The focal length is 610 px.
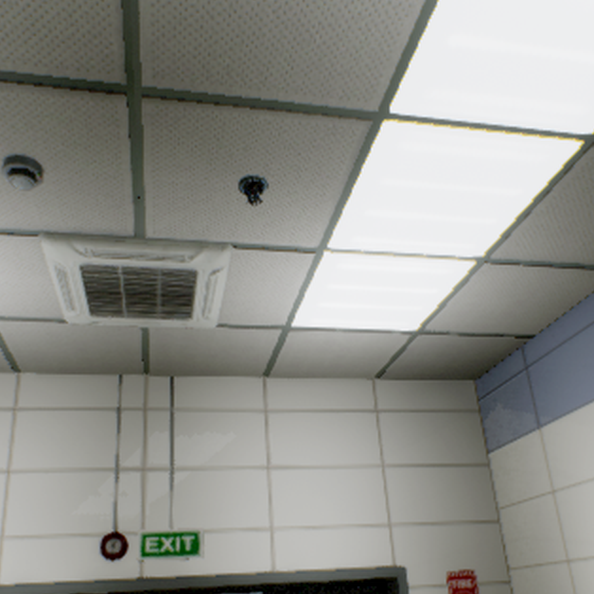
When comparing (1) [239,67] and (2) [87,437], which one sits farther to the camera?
(2) [87,437]

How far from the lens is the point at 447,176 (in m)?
3.04

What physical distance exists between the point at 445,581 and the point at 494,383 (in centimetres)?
176

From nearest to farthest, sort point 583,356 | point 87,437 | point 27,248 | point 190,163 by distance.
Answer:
point 190,163
point 27,248
point 583,356
point 87,437

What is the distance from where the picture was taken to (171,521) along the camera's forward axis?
446cm

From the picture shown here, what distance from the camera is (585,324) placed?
4270 mm

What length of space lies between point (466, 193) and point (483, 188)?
0.08m

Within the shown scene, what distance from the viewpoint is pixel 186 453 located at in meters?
4.75

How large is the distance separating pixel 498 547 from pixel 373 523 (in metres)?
1.11

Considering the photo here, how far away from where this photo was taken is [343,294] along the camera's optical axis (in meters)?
3.99

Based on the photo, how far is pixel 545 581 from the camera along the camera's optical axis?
14.3 feet

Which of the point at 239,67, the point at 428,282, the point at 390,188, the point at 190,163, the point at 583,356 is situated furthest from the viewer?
the point at 583,356

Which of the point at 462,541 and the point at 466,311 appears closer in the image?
the point at 466,311

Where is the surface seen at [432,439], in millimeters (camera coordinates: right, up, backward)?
(1197, -1299, -5271)

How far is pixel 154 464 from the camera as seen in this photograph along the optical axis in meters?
4.65

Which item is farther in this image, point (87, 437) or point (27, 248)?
point (87, 437)

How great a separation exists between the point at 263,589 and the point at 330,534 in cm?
69

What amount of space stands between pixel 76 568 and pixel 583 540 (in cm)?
362

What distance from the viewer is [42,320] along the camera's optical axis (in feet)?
13.3

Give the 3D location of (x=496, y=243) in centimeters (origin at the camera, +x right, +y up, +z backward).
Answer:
(115, 28, -361)

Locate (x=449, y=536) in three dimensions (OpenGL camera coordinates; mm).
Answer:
(1278, -2031, -4867)

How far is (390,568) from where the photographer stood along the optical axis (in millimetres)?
4604

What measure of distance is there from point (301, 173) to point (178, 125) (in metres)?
0.61
